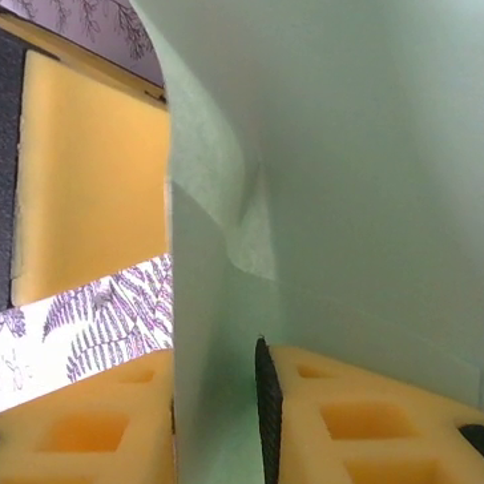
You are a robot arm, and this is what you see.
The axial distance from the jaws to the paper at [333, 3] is 1.8 centimetres.
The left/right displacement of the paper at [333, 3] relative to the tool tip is 1.7 centimetres right.
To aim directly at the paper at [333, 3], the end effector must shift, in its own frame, up.
